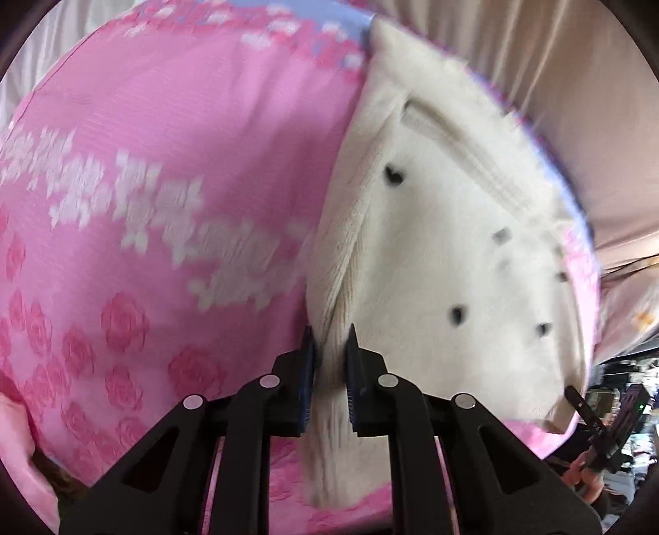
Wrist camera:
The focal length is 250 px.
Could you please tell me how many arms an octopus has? An octopus has eight arms.
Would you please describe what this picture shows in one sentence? A black two-fingered gripper is positioned at a cream knitted garment with small dark marks, which lies on pink fabric patterned with flowers.
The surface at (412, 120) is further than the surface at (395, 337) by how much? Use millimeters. 39
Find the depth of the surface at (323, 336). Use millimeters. 108
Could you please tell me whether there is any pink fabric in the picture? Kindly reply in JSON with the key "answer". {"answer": "yes"}
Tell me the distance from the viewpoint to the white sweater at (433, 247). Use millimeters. 190
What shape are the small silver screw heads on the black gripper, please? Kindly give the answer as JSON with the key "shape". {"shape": "round"}
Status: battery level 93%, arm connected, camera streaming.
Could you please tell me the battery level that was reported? The reported battery level is 93%.
